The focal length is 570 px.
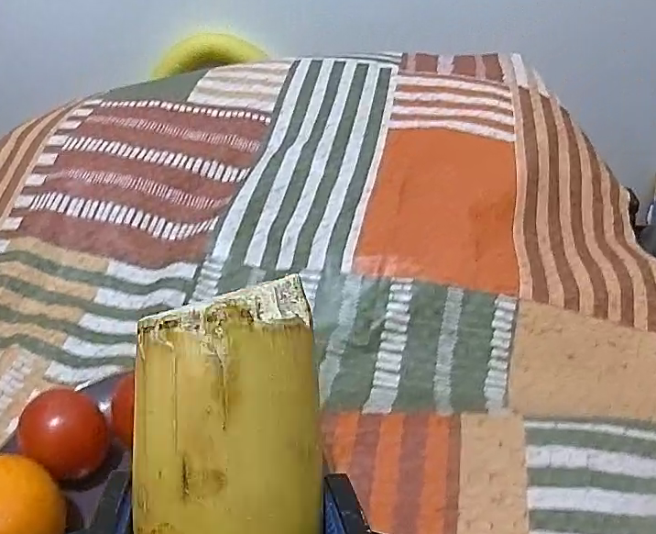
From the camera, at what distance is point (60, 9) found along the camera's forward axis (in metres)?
1.133

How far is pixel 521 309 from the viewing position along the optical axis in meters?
0.360

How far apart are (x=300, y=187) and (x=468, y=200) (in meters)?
0.132

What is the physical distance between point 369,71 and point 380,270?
27.0cm

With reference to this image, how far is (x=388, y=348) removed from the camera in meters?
0.361

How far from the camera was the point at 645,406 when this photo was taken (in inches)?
13.10

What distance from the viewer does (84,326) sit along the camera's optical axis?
0.370 meters

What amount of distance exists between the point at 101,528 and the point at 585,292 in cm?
35.9

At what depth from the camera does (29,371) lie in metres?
0.330

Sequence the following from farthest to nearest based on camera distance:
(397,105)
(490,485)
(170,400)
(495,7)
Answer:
(495,7)
(397,105)
(490,485)
(170,400)

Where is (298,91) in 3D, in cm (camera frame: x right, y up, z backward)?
(-2.4, 17.2, -53.7)

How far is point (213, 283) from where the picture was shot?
1.285ft

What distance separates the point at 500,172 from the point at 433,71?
0.171m

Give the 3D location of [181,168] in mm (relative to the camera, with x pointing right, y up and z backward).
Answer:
(-121, 85, -465)

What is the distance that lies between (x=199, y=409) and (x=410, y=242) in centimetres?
31.6

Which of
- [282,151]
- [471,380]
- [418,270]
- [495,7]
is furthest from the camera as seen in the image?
[495,7]

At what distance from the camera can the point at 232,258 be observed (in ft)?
1.325

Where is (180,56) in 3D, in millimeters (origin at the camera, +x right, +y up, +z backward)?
(-311, 481, -1182)

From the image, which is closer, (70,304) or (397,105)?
(70,304)

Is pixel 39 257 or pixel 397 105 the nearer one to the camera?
pixel 39 257

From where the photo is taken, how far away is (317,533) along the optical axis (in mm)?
96

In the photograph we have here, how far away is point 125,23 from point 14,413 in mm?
1111

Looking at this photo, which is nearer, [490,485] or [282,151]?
[490,485]
